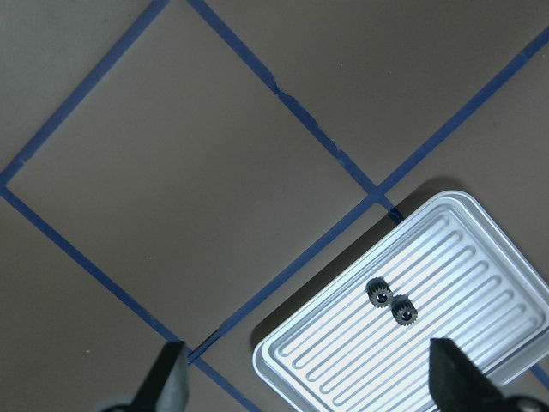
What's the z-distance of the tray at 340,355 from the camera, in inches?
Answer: It's roughly 15.5 in from the lens.
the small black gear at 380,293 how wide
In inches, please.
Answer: My estimate is 0.8 in.
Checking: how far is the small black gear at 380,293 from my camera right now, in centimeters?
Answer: Somewhere near 36.6 cm.
